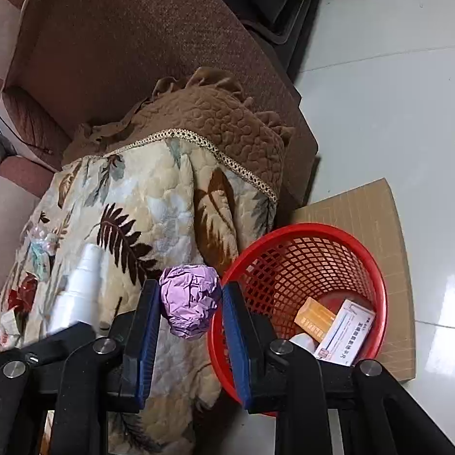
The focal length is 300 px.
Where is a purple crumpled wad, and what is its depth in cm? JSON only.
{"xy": [189, 304], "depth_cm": 11.1}
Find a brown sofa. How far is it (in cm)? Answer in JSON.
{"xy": [121, 21], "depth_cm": 41.2}
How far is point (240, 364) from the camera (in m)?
0.079
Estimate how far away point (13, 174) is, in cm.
91.1
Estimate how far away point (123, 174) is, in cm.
45.4
